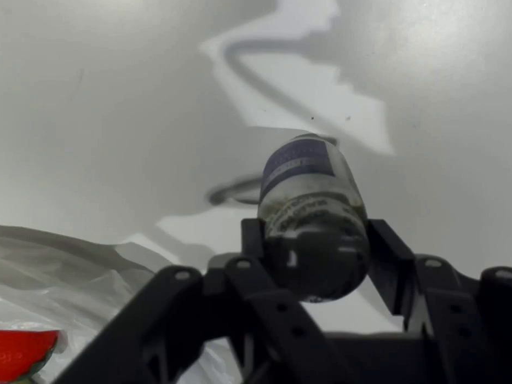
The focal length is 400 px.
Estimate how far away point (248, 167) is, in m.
0.235
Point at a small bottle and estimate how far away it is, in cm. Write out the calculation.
Location: (311, 212)
Opposite edges: (264, 227), (364, 208)
Size in the image = sqrt((364 - 264)^2 + (227 - 208)^2) = 102 px
True size ≈ 3.9 cm
Depth = focal length * true size / size in the image = 400 * 3.9 / 102 = 15.3 cm
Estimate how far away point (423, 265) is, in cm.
12.5
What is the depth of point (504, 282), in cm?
11.4
